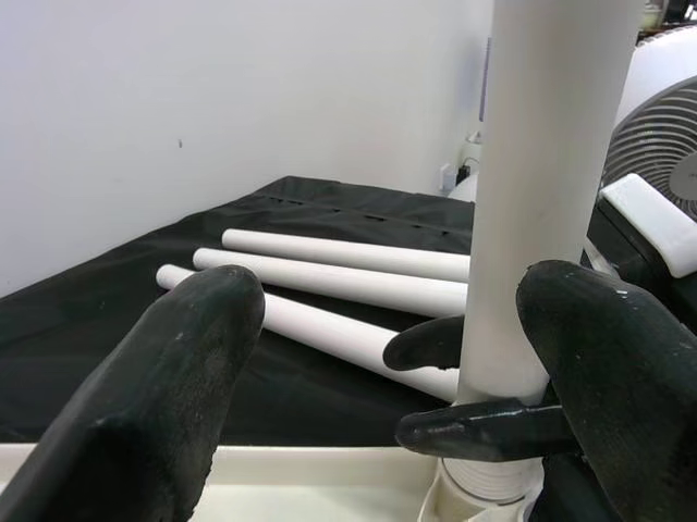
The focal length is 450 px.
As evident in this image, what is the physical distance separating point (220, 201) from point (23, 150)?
11.49 inches

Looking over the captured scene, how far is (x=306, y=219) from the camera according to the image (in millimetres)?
589

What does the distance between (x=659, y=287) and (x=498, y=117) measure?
0.079 meters

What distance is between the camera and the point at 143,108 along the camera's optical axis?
0.533 metres

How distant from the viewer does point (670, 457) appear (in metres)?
0.059

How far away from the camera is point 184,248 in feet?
1.741

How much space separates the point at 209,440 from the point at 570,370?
6.4cm

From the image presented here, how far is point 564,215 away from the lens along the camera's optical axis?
0.127m

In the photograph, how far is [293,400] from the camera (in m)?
0.323

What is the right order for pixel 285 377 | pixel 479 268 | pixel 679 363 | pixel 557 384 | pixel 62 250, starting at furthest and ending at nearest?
pixel 62 250 → pixel 285 377 → pixel 479 268 → pixel 557 384 → pixel 679 363

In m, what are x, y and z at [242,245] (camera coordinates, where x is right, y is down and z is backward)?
(-0.127, -0.019, -0.509)

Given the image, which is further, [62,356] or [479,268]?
[62,356]

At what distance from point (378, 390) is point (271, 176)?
1.833 ft

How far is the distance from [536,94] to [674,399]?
8.4cm

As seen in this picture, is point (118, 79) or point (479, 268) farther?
point (118, 79)

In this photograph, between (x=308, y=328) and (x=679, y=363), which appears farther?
(x=308, y=328)

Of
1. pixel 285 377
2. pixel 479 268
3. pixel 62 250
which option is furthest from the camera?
pixel 62 250

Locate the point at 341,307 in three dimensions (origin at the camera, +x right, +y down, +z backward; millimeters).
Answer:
(-11, 42, -407)

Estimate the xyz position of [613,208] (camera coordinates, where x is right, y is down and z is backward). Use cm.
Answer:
(8.9, -1.8, -15.0)

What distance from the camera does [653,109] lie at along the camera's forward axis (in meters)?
0.502

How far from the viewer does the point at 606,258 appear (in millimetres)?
153

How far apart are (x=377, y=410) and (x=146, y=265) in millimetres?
323

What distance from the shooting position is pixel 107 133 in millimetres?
497
